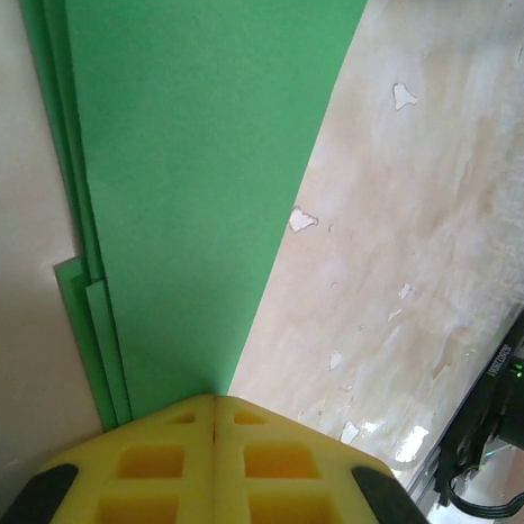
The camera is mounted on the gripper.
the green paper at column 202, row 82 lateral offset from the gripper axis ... 0.2 centimetres left.
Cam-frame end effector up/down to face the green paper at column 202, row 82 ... Up.
